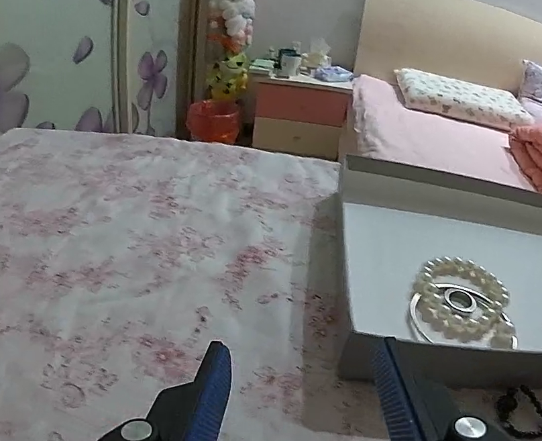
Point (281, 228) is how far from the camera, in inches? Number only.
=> 12.1
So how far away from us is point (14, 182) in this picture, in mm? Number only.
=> 337
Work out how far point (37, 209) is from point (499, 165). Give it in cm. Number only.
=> 145.6
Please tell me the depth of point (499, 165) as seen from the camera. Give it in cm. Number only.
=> 132.9
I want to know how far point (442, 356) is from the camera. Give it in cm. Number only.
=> 17.6
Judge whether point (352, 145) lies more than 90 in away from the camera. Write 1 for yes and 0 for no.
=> 0
